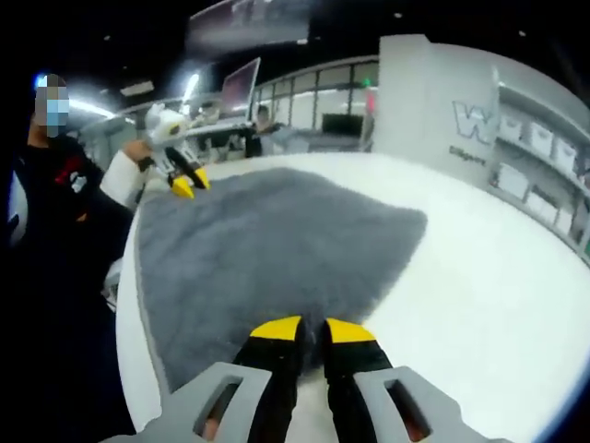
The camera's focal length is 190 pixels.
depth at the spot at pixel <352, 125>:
111.7 inches
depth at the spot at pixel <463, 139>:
65.7 inches
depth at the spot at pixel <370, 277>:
6.1 inches
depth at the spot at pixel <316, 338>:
4.2 inches
